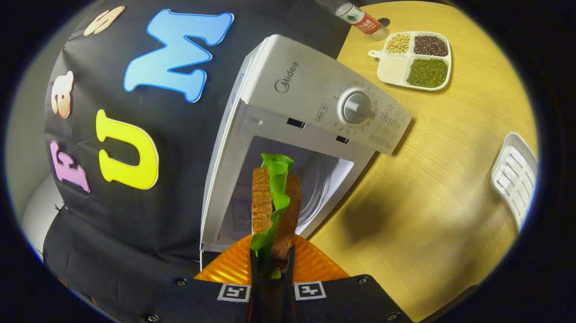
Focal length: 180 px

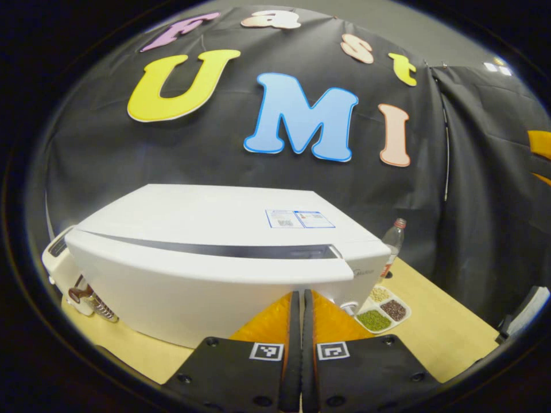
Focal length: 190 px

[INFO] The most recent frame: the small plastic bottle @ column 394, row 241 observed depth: 41.5 cm.
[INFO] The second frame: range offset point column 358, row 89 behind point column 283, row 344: 43.1 cm.
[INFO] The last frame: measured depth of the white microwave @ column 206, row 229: 20.1 cm.
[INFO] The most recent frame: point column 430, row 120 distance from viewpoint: 56.0 cm.
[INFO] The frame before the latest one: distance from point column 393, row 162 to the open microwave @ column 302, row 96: 20.9 cm.
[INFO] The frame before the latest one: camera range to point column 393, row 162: 26.2 cm.
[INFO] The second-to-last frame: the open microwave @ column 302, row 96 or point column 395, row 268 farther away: Point column 395, row 268.
